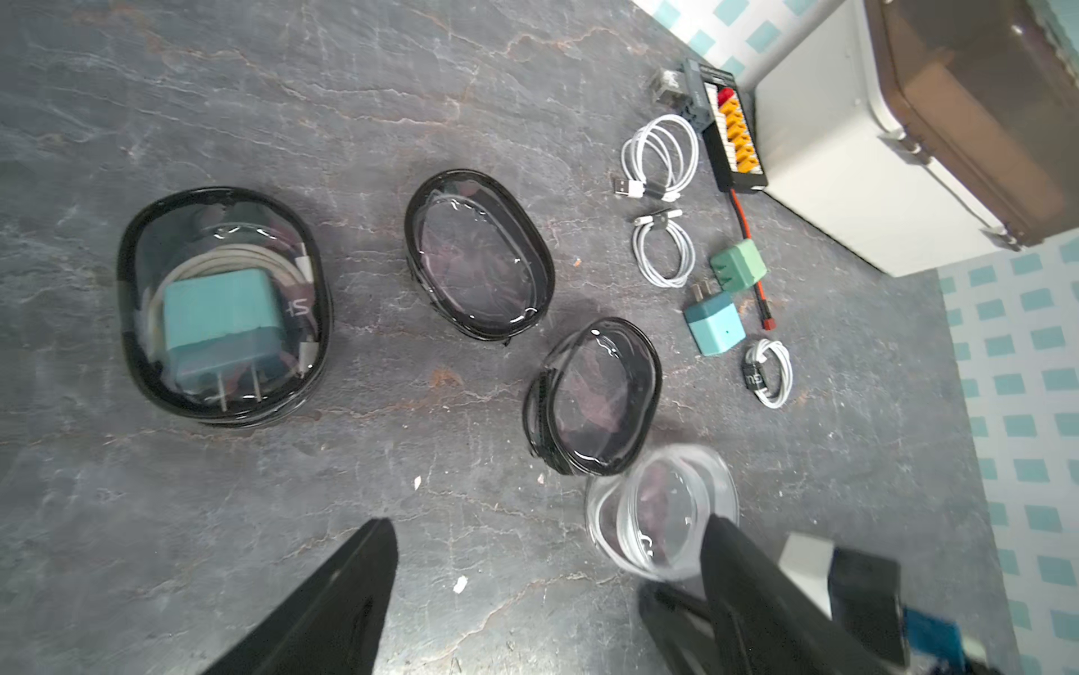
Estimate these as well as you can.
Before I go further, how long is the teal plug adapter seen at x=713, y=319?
0.070m.

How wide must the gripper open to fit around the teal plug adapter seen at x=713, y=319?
0.045m.

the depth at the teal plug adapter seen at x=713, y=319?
0.330m.

